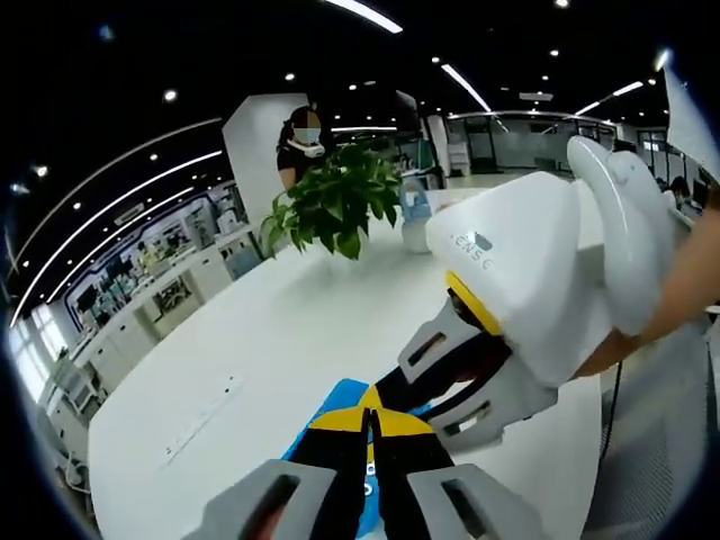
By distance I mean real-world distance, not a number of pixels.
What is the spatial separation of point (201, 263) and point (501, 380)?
261.6cm

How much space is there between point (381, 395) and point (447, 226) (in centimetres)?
11.5

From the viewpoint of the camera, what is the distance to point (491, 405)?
0.09m

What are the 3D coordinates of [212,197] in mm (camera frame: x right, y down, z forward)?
(-3156, -1818, 3660)

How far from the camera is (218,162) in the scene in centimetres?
334.5

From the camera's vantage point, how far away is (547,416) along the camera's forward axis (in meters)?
0.20

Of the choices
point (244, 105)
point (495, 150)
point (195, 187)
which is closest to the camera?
point (244, 105)

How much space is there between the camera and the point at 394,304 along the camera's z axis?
496 millimetres

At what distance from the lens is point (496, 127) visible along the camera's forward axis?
3.92 m

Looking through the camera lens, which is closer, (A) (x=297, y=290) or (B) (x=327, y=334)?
(B) (x=327, y=334)

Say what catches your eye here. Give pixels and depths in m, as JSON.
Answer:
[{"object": "potted plant", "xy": [336, 197], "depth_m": 0.495}]

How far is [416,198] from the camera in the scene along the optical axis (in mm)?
612

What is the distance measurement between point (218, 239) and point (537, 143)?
251.06 inches

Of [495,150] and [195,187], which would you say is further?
[495,150]

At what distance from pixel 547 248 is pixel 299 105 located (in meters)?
3.56

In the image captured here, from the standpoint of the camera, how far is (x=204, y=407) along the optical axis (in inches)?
13.54

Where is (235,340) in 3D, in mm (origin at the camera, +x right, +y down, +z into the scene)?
(-345, 129, 522)

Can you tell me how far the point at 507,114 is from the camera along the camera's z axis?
11.748ft
